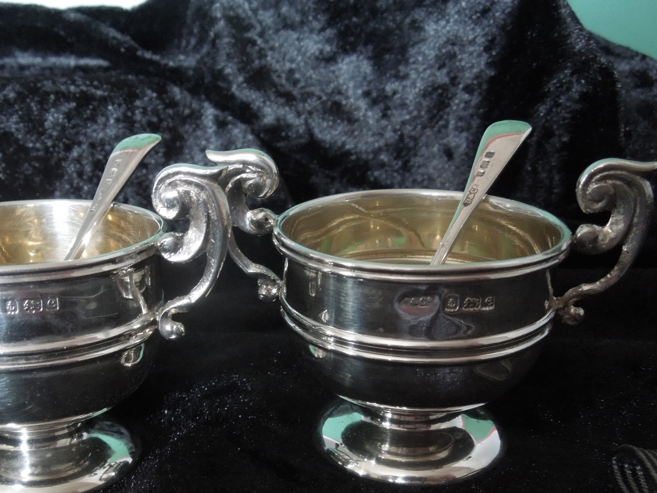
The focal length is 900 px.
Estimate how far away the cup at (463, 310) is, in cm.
17.7
